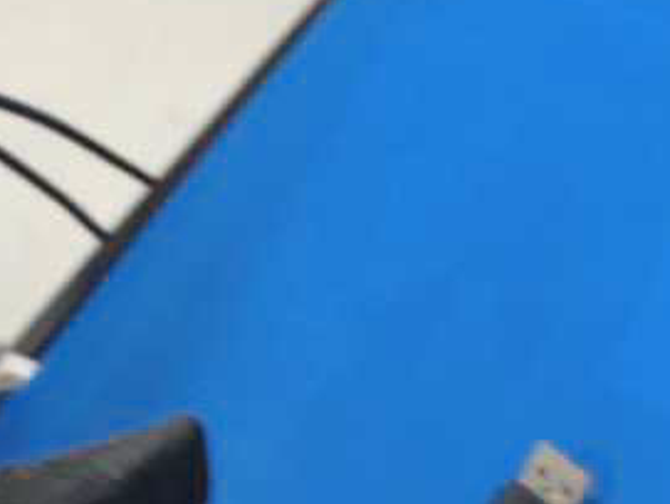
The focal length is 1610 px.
[request] what depth is the spot at pixel [152, 109] at
Tell me briefly.
[reply] I'd estimate 15.0 in.
[request] Which is nearest the camera out of the spot at pixel [250, 290] and the spot at pixel [344, 3]? Tell me briefly.
[reply] The spot at pixel [250, 290], it seems.
[request] Checking: how far is the spot at pixel [171, 245] from my camera right now? Tell me briefly.
[reply] The depth is 13.4 in.
[request] Is it the case that the spot at pixel [275, 3] is closer to the camera than the spot at pixel [208, 174]? Answer yes or no.
[reply] No
[request] I'm checking: the spot at pixel [221, 418] further than 6 in from the camera? Answer yes or no.
[reply] Yes
[request] Length of the straight line joining the spot at pixel [208, 174] and the spot at pixel [275, 3]? Tell me briefly.
[reply] I'd say 2.9 in.
[request] If you measured straight from the spot at pixel [250, 290] to the spot at pixel [221, 418] with a ruler, what would you get? Tell me briefly.
[reply] I'd say 1.3 in.
